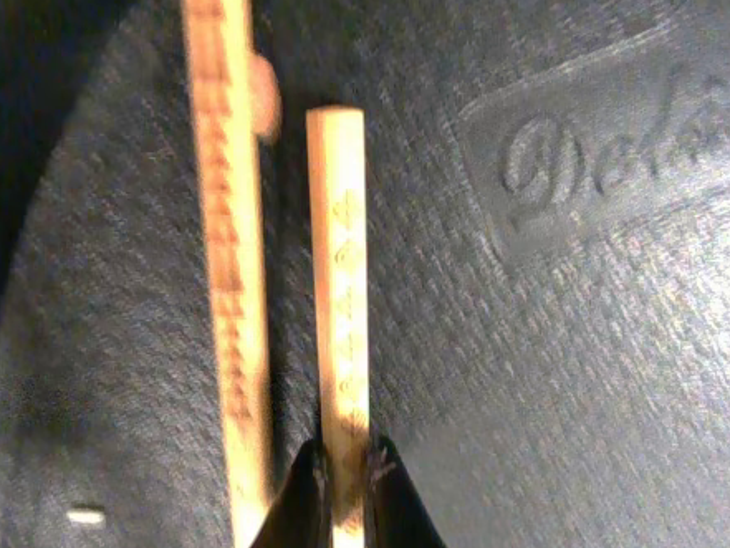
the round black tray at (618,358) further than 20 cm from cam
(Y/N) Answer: N
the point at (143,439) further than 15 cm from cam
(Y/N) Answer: N
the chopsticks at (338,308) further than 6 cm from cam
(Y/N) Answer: Y
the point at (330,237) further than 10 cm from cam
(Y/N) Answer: N
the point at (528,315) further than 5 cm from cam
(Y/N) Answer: Y
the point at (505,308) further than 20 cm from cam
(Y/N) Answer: N
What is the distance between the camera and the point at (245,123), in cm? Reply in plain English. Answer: 7.1 cm.
